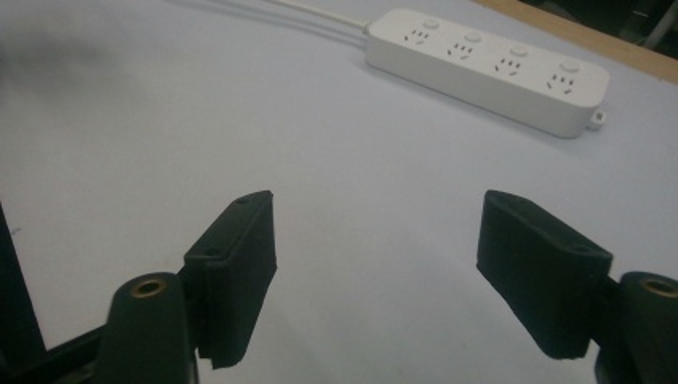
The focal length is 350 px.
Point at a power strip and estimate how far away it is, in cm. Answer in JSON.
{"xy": [486, 71], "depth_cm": 27.6}
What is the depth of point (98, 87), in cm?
30.8
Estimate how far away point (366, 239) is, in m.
0.213
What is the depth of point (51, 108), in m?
0.288
